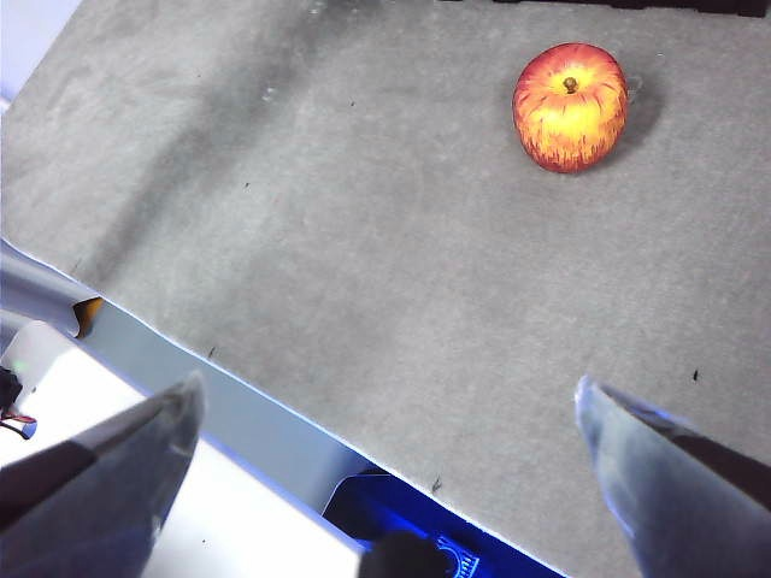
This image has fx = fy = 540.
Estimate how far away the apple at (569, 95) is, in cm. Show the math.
Real size ≈ 7.7 cm
Edges: (569, 43), (569, 171)
Apparent size = 171 − 43 = 128 px
Depth = focal length × real size ÷ apparent size = 540 × 7.7 ÷ 128 = 32.5 cm
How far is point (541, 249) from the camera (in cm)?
36.7
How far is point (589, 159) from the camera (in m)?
0.349
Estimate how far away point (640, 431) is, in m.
0.107
